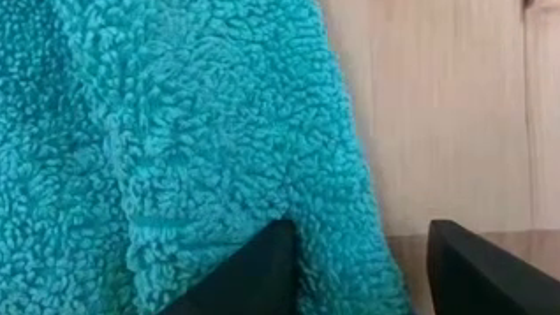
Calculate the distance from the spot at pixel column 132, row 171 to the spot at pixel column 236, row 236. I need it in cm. 2.3 cm
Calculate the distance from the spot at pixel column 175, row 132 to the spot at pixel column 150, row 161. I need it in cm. 0.7 cm
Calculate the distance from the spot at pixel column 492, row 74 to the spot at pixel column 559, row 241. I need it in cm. 3.4 cm
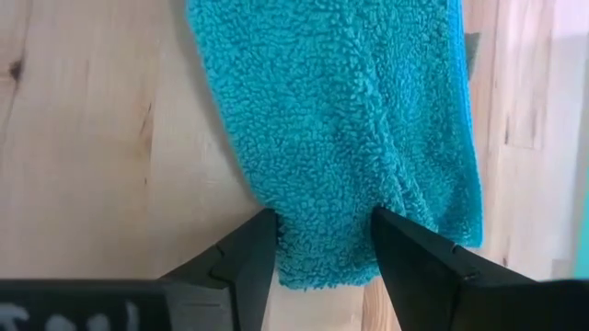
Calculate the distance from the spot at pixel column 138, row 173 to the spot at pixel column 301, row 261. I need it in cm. 5.9 cm
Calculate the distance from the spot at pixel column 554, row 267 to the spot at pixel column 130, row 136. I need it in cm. 23.5 cm
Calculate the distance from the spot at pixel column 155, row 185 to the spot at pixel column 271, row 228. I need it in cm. 3.6 cm
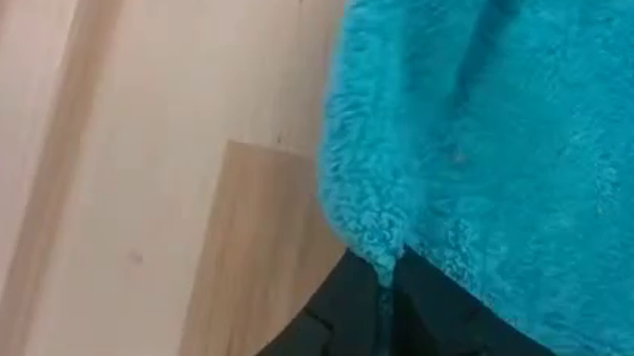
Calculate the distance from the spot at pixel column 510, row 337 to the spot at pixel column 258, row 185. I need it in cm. 7.6 cm
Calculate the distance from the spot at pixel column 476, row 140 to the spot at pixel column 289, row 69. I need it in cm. 5.1 cm
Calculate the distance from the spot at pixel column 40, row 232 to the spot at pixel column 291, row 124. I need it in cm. 6.5 cm
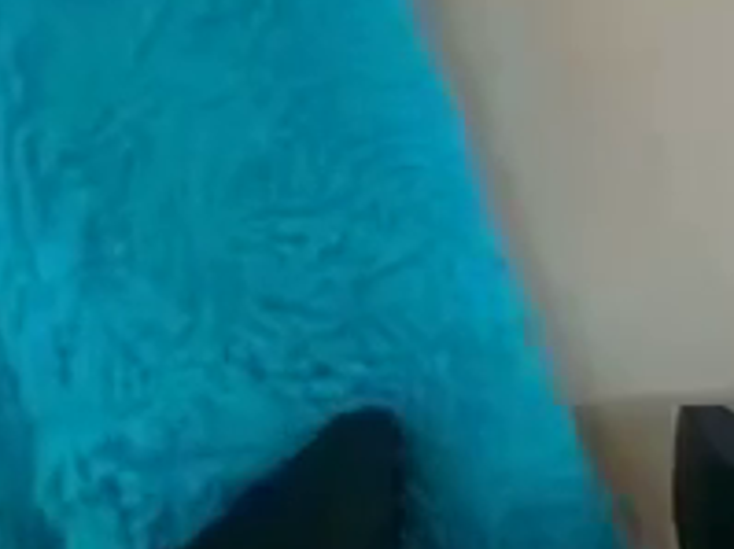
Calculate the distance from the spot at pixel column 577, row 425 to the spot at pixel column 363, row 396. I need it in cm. 2.2 cm
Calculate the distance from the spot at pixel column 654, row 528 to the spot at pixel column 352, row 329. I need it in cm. 3.6 cm
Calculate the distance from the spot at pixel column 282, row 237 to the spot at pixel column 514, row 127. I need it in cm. 2.7 cm
